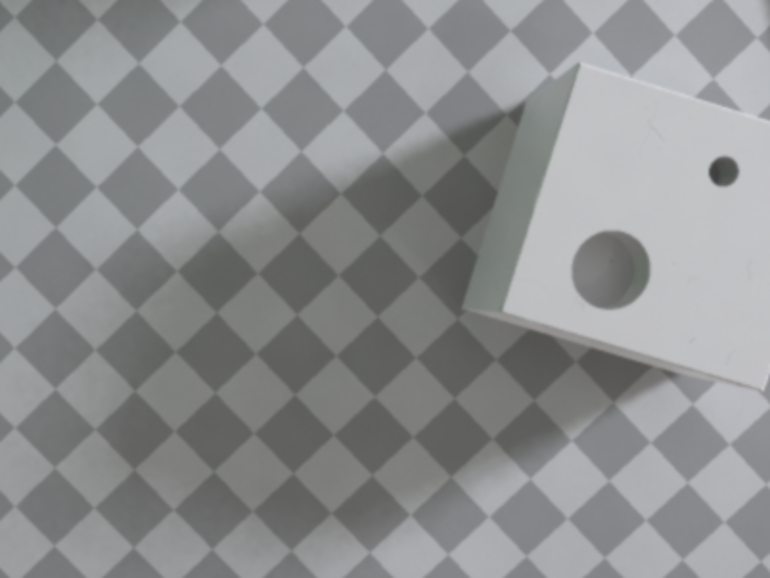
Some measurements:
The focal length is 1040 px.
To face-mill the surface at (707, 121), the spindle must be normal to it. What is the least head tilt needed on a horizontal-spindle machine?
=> 90 degrees
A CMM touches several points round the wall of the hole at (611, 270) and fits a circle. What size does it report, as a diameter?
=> 1.8 cm
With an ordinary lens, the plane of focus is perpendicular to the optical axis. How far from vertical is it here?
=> 84 degrees
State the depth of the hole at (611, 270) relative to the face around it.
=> 1.1 cm
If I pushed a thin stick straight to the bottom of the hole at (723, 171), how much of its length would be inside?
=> 1.0 cm
